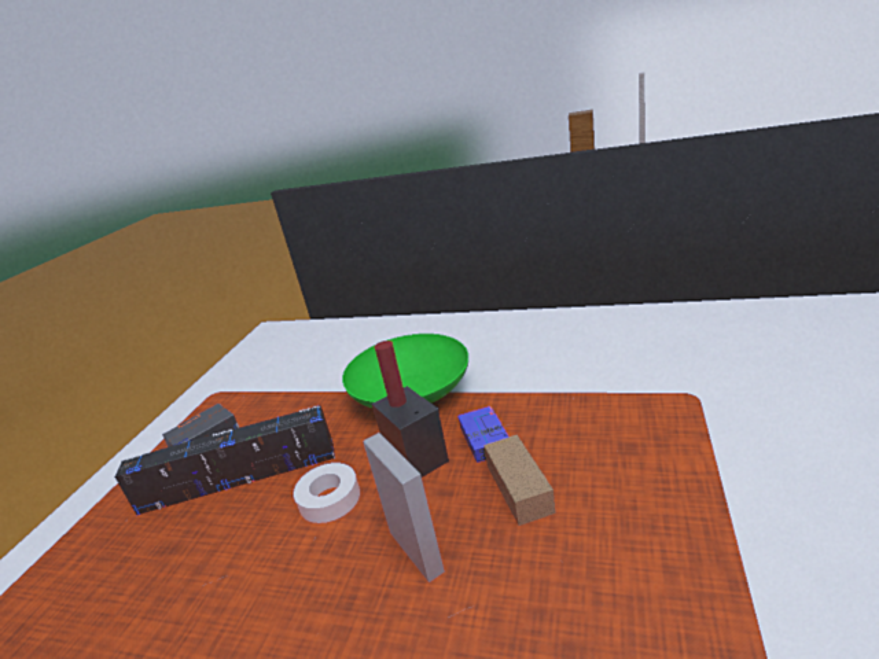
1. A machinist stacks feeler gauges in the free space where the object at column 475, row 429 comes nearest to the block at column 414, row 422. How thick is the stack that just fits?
2.5 centimeters.
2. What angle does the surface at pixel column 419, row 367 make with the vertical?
61 degrees.
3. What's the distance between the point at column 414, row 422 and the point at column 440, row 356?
20.7 centimeters.
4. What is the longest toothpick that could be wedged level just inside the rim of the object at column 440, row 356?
15.5 centimeters.
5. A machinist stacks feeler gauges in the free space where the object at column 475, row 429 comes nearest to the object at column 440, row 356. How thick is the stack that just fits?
3.2 centimeters.
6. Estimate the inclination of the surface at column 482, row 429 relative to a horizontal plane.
0 degrees.
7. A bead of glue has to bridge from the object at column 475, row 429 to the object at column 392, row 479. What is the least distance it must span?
9.9 centimeters.
